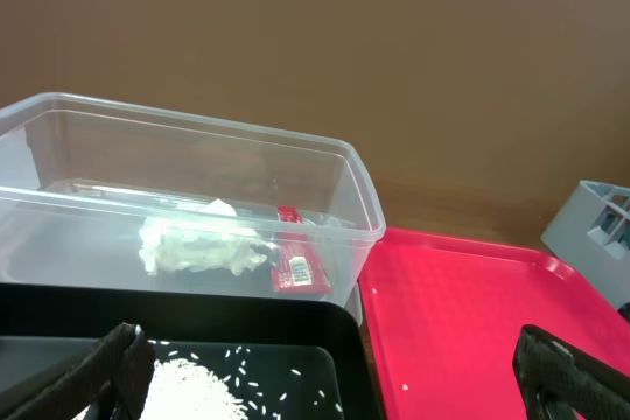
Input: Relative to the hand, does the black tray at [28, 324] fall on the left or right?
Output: left
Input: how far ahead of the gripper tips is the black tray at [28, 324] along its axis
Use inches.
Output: 4.9
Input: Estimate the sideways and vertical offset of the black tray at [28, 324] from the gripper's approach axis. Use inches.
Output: left by 8.2; down by 4.3
